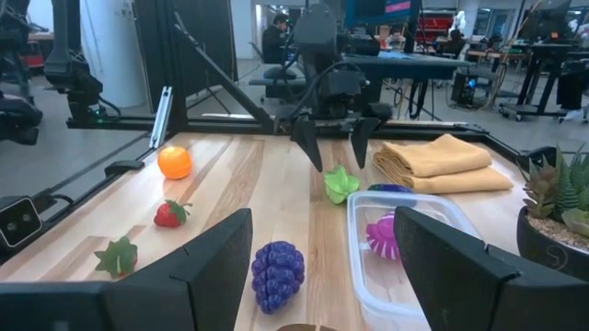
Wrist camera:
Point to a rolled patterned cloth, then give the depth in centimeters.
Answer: no rolled patterned cloth in this image
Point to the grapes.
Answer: (277,275)
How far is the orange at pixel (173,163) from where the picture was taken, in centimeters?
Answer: 48.5
